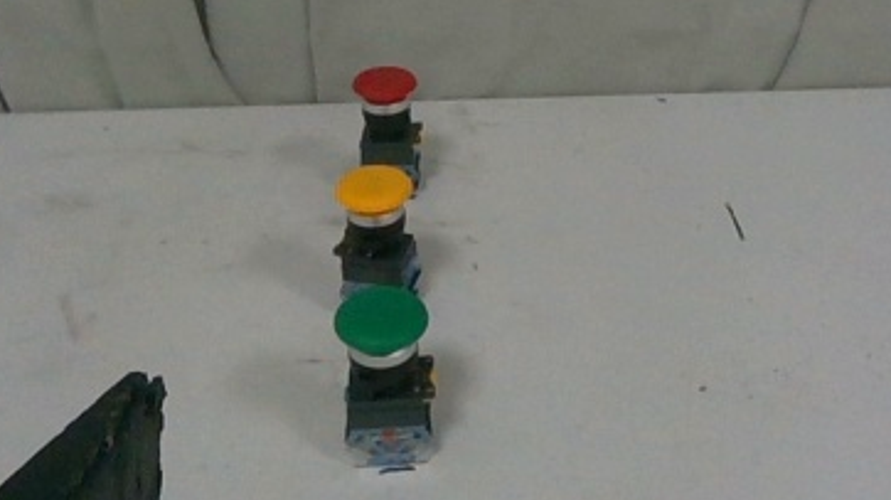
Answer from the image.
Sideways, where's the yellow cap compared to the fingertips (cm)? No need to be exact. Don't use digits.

left four centimetres

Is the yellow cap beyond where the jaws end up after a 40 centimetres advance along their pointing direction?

no

